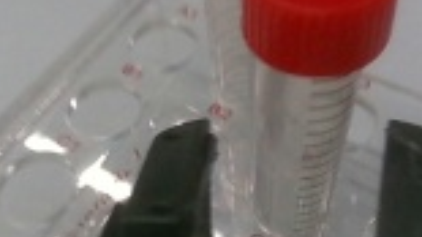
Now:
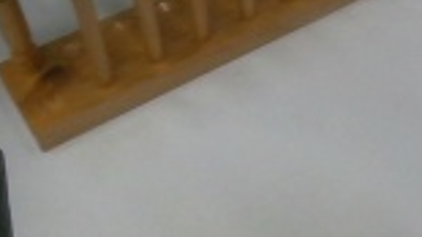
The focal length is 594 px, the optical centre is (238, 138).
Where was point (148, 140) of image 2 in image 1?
out of view
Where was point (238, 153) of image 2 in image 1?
out of view
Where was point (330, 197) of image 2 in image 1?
out of view
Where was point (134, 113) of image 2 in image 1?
out of view
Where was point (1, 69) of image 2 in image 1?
out of view
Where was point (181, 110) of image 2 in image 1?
out of view
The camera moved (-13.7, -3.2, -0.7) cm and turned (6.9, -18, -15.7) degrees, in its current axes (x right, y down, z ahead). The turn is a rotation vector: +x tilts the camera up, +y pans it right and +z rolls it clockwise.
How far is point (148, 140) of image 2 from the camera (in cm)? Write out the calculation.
Match in image 1: out of view, so can't triangulate
Depth by eye ≈ 30.3 cm
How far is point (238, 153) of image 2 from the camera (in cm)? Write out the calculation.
Match in image 1: out of view, so can't triangulate
Depth by eye ≈ 29.3 cm
